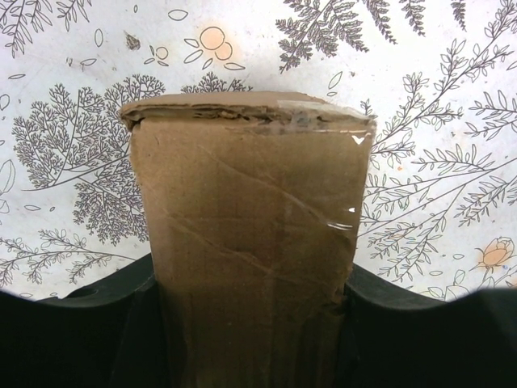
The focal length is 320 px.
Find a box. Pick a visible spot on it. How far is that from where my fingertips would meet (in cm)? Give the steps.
Where the fingertips would meet: pixel (249, 235), depth ≈ 14.9 cm
Box: pixel (252, 177), depth ≈ 7.0 cm
Ahead = object depth - fingertip depth = 7.0 - 14.9 = -7.9 cm
Right of the fingertips ≈ 0.1 cm
Down from the fingertips ≈ -2.2 cm
Straight-line distance = sqrt(ahead^2 + right^2 + down^2) = sqrt((-7.9)^2 + 0.1^2 + (-2.2)^2) = 8.2 cm
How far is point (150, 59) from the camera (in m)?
0.15
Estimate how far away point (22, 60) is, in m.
0.15
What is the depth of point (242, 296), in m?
0.08
